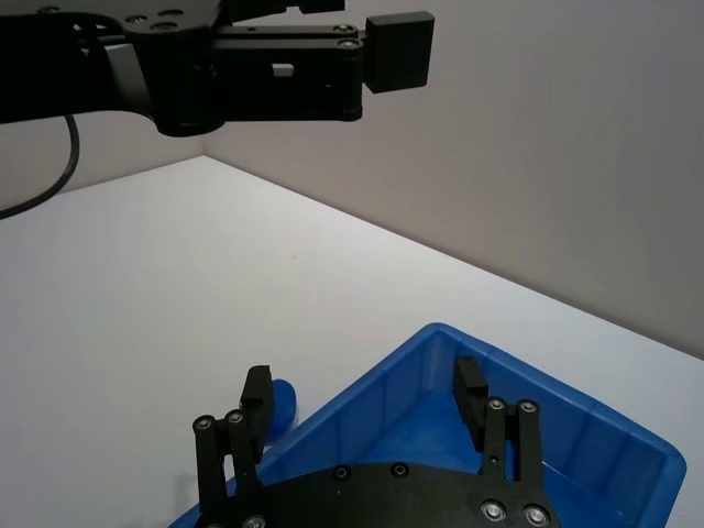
What's the camera's distance to pixel <520, 198>? Reply in plain English.
Answer: Roughly 0.472 metres from the viewpoint.
Compare the depth of pixel <387, 136> and pixel <624, 329>. Which is farther? Reply in plain English.
Answer: Looks like pixel <387, 136>.
Distance from pixel <520, 198> to pixel <658, 376>? Reply in plain English.
Answer: Just about 0.213 metres.
Compared with pixel <42, 410>, is pixel <508, 169> farther from the camera?
Answer: Yes.
What's the camera's distance to pixel <658, 376>? Reply in plain English.
Answer: Around 0.383 metres.
Camera-to-pixel <21, 267> range? Reply in plain English.
Answer: I'd estimate 0.566 metres.
